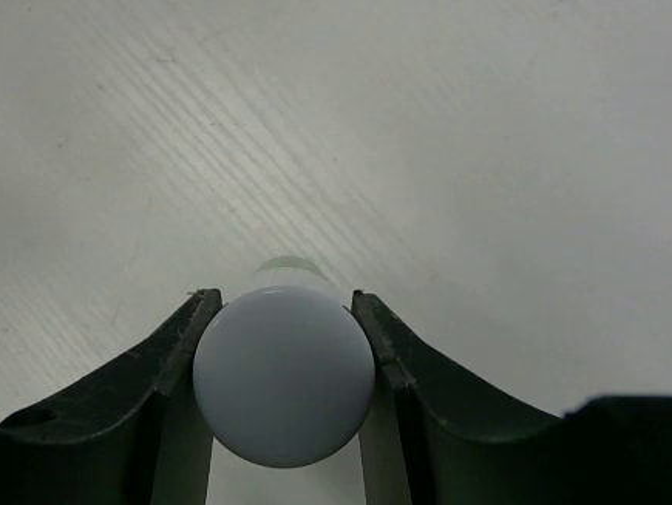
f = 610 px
camera to the green-white bottle at x=286, y=377 distance pls
Give it in cm. Use a full sentence.
=> The camera's distance to the green-white bottle at x=286, y=377 comes out to 10.0 cm.
camera to the spot at pixel x=593, y=318 distance pls
Give it in cm. Use a full sentence.
=> The camera's distance to the spot at pixel x=593, y=318 comes out to 23.7 cm.
camera to the spot at pixel x=25, y=136 distance pls
Give it in cm. Use a full sentence.
=> The camera's distance to the spot at pixel x=25, y=136 comes out to 21.5 cm.
camera to the spot at pixel x=128, y=215 distance pls
Give it in cm. Use a full sentence.
=> The camera's distance to the spot at pixel x=128, y=215 comes out to 21.8 cm.
